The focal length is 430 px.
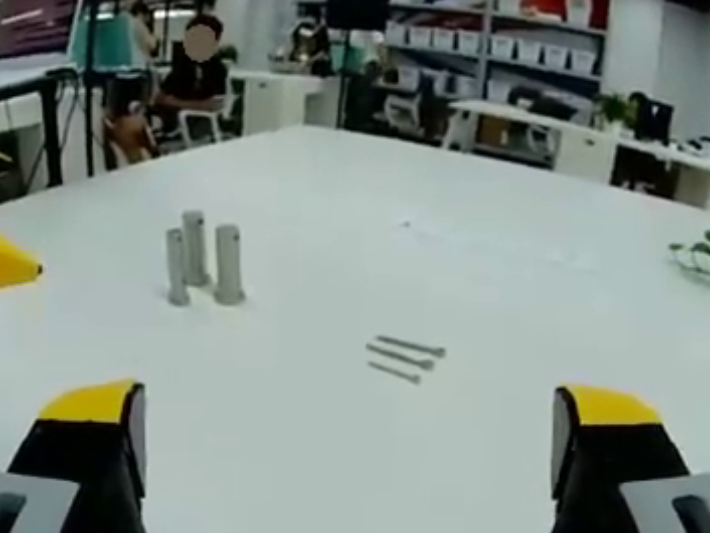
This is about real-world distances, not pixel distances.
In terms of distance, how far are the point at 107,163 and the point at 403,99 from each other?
3459mm

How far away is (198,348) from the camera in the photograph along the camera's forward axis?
0.933 feet

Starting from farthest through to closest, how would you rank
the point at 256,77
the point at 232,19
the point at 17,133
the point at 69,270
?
1. the point at 232,19
2. the point at 256,77
3. the point at 17,133
4. the point at 69,270

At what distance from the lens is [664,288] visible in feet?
1.457

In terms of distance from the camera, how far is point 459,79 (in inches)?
193.12

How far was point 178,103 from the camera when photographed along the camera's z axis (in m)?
2.188

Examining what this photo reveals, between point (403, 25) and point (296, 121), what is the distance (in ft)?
8.229

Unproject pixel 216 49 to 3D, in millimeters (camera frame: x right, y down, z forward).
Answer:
(-851, -1317, 2265)

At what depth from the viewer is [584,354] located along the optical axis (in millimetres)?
321

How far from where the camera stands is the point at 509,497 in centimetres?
19.9

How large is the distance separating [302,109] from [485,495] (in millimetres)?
3867

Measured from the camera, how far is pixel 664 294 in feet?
1.404

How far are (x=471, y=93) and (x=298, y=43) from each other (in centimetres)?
224.5

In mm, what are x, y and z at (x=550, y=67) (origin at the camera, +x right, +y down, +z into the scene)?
(2457, -2346, 4429)

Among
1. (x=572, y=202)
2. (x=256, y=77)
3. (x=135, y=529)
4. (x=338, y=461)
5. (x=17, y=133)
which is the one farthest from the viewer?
(x=256, y=77)

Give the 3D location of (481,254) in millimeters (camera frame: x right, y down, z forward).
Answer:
(151, -12, 494)

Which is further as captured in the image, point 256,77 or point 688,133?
point 688,133

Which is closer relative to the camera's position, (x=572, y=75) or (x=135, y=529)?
(x=135, y=529)

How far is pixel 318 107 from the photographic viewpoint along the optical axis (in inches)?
155.59

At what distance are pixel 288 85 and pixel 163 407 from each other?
3.590 meters

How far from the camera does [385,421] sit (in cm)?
25.1

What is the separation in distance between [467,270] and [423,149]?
66.4 cm
